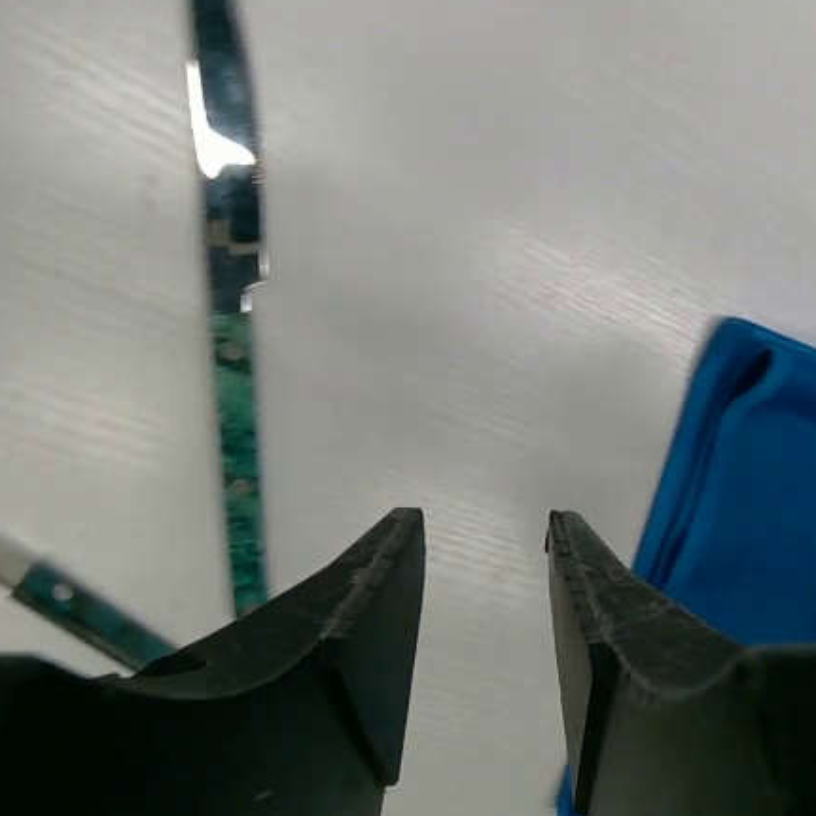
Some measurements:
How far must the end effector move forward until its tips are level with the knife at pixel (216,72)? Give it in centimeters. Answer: 14.0 cm
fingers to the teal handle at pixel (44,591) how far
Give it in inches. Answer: 7.1 in
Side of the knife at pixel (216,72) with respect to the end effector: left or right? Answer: left
